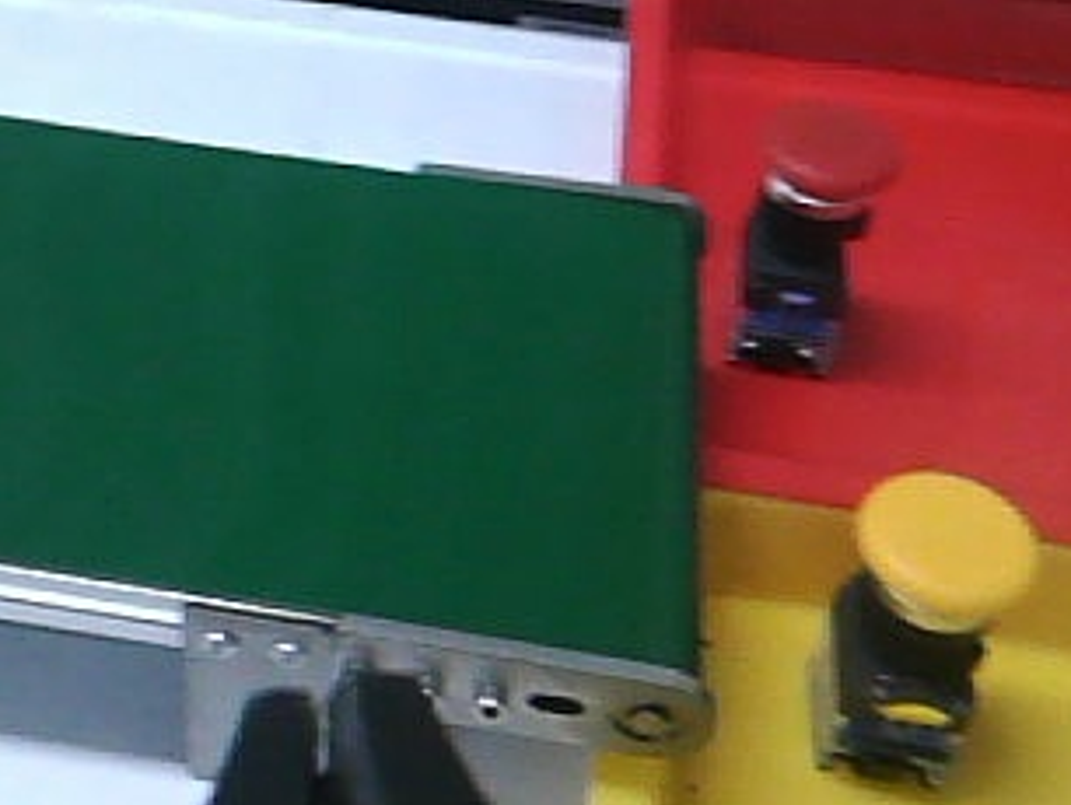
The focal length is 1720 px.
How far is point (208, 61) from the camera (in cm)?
61.6
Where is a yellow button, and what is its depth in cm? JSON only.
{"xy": [946, 547], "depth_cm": 37.4}
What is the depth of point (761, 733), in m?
0.426
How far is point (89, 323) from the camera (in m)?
0.423
